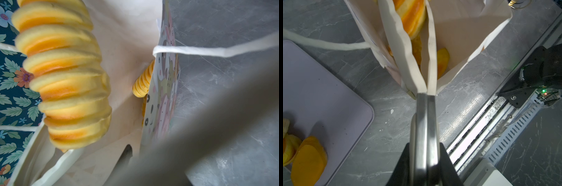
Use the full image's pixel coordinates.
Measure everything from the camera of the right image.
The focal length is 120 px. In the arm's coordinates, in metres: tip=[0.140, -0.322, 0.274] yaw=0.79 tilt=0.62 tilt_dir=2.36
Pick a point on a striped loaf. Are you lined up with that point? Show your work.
Striped loaf: pixel (411, 9)
Going straight down, the gripper lands at: (424, 150)
Offset right in the image ≈ -0.011 m
Offset up in the image ≈ 0.116 m
Image right, in the arm's axes = (cos(yaw), sin(yaw)) = (cos(0.79), sin(0.79)) = (0.704, 0.710)
Image up, in the arm's axes = (-sin(yaw), cos(yaw)) = (-0.710, 0.704)
Move = offset right × image right + offset up × image up = -0.011 × (0.704, 0.710) + 0.116 × (-0.710, 0.704) = (-0.090, 0.074) m
New position = tip + move = (0.140, -0.322) + (-0.090, 0.074) = (0.050, -0.248) m
Distance to move = √((-0.090)² + 0.074²) = 0.117 m
Lined up (within 0.02 m)? 0.117 ≥ 0.02, so no
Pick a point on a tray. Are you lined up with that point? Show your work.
Tray: pixel (310, 86)
Going straight down, the gripper lands at: (424, 150)
Offset right in the image ≈ -0.350 m
Offset up in the image ≈ 0.088 m
Image right, in the arm's axes = (cos(yaw), sin(yaw)) = (cos(0.79), sin(0.79)) = (0.704, 0.710)
Image up, in the arm's axes = (-sin(yaw), cos(yaw)) = (-0.710, 0.704)
Move = offset right × image right + offset up × image up = -0.350 × (0.704, 0.710) + 0.088 × (-0.710, 0.704) = (-0.309, -0.187) m
New position = tip + move = (0.140, -0.322) + (-0.309, -0.187) = (-0.169, -0.509) m
Distance to move = √((-0.309)² + (-0.187)²) = 0.361 m
Lined up (within 0.02 m)? 0.361 ≥ 0.02, so no
